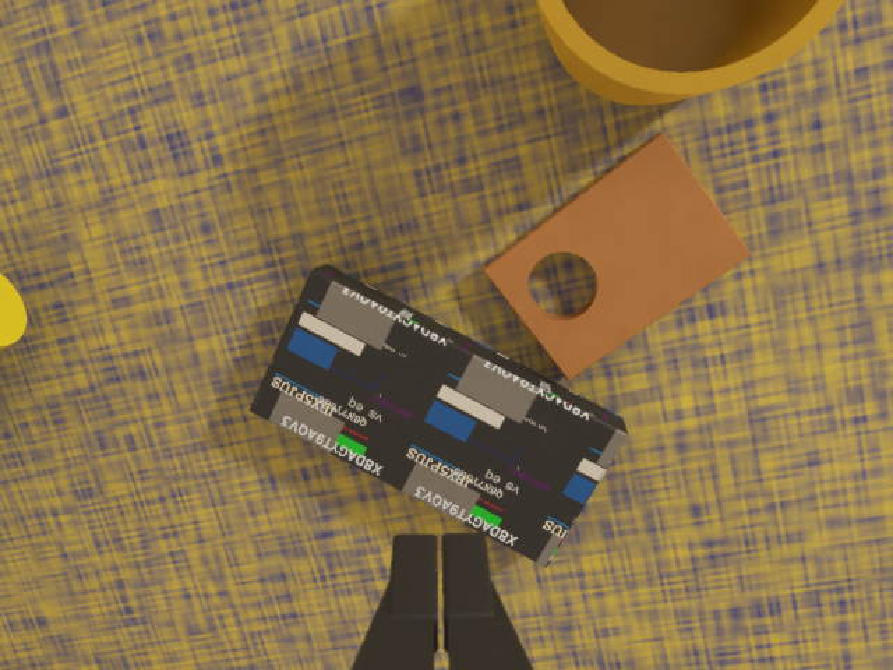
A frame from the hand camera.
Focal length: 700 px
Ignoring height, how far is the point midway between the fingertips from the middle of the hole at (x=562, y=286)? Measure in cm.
4
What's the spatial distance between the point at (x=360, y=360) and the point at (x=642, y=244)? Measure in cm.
10
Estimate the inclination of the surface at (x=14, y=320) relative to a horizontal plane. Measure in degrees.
90
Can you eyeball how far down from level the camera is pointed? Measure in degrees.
75
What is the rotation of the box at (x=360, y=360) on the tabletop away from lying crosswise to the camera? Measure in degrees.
26
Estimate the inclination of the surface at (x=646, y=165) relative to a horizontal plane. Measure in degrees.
0
